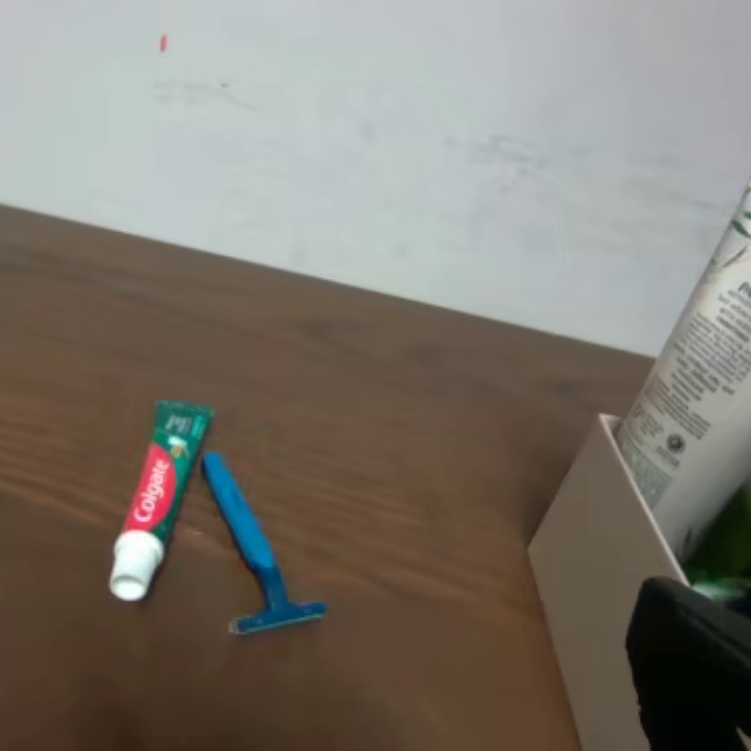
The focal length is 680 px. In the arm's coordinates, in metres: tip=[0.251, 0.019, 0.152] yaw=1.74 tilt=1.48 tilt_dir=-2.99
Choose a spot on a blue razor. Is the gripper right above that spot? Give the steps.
Blue razor: at (284, 612)
Going straight down, the gripper lands: below the image
Gap right in the image ≈ 0.031 m
Gap up in the image ≈ 0.134 m
Image right, in the arm's axes = (cos(yaw), sin(yaw)) = (cos(1.74), sin(1.74)) = (-0.168, 0.986)
Image up, in the arm's axes = (-sin(yaw), cos(yaw)) = (-0.986, -0.168)
Move = gap right · image right + gap up · image up = 0.031 · (-0.168, 0.986) + 0.134 · (-0.986, -0.168) = (-0.137, 0.008) m
New position = tip + move = (0.251, 0.019) + (-0.137, 0.008) = (0.114, 0.027) m
Distance to move = √((-0.137)² + 0.008²) = 0.137 m
Lined up (within 0.02 m)? 0.137 ≥ 0.02, so no
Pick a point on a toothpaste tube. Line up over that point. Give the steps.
Toothpaste tube: at (184, 418)
Going straight down, the gripper lands: below the image
Gap right in the image ≈ -0.030 m
Gap up in the image ≈ 0.256 m
Image right, in the arm's axes = (cos(yaw), sin(yaw)) = (cos(1.74), sin(1.74)) = (-0.168, 0.986)
Image up, in the arm's axes = (-sin(yaw), cos(yaw)) = (-0.986, -0.168)
Move = gap right · image right + gap up · image up = -0.030 · (-0.168, 0.986) + 0.256 · (-0.986, -0.168) = (-0.247, -0.073) m
New position = tip + move = (0.251, 0.019) + (-0.247, -0.073) = (0.004, -0.054) m
Distance to move = √((-0.247)² + (-0.073)²) = 0.258 m
Lined up before moving (within 0.02 m)? 0.258 ≥ 0.02, so no
